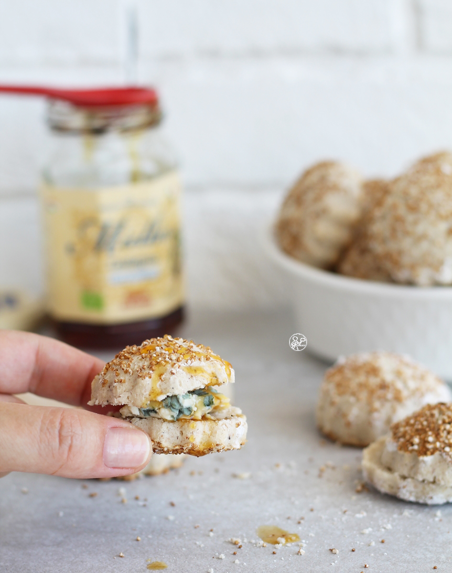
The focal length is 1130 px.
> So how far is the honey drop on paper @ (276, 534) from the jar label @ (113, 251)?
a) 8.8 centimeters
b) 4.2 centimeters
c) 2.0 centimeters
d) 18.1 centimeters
d)
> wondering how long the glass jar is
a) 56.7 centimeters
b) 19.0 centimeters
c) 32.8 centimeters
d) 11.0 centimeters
d)
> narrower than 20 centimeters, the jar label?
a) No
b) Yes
b)
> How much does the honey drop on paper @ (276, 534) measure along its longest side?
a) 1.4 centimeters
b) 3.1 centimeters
a)
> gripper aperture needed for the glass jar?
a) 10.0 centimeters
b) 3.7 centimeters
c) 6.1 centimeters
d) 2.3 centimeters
c)
